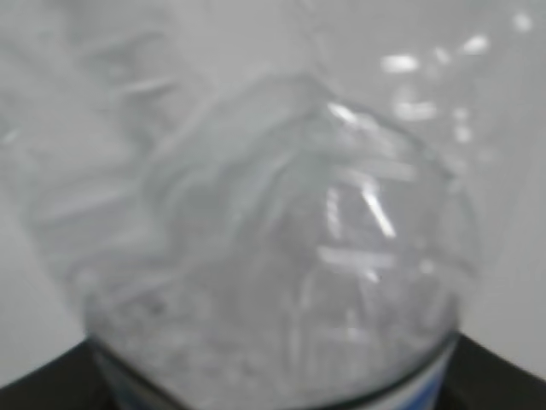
Taking depth into account, the point at (x=1, y=191) and the point at (x=35, y=336) are 3.7 inches apart.
The estimated distance from the point at (x=8, y=371) to the point at (x=20, y=337) is 0.8 inches.
Relative to the camera, the point at (x=8, y=371) sits at a depth of 9.7 inches.
The segment joining the point at (x=14, y=275) and the point at (x=21, y=298) has a length of 0.6 inches.
The depth of the point at (x=21, y=298) is 10.2 inches.
The distance between the camera and the point at (x=35, y=336) comes out to 10.4 inches.
In camera coordinates, the point at (x=2, y=154) has a depth of 10.9 inches.
The point at (x=14, y=275) appears at a camera distance of 10.1 inches.
